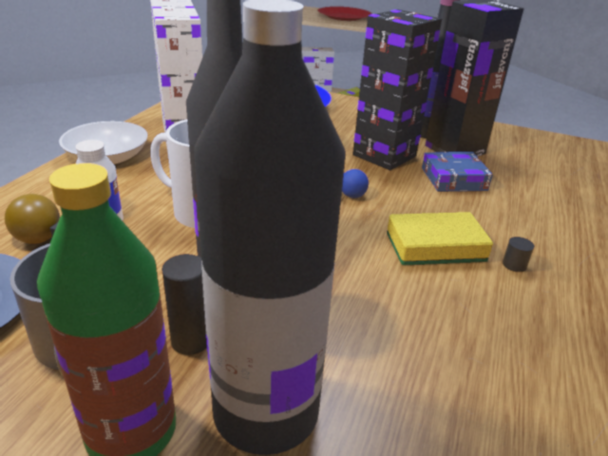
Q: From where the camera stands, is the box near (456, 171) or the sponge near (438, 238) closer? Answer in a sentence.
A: In the depth comparison of the box near (456, 171) and the sponge near (438, 238), the closer one is the sponge.
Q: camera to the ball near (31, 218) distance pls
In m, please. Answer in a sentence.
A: Seen from the camera, the ball near (31, 218) lies at a depth of 0.573 metres.
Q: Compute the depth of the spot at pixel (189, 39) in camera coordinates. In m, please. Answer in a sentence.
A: The depth of the spot at pixel (189, 39) is 0.713 metres.
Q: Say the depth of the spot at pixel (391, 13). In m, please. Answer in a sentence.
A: From the viewpoint of this photo, the spot at pixel (391, 13) is 0.746 metres away.
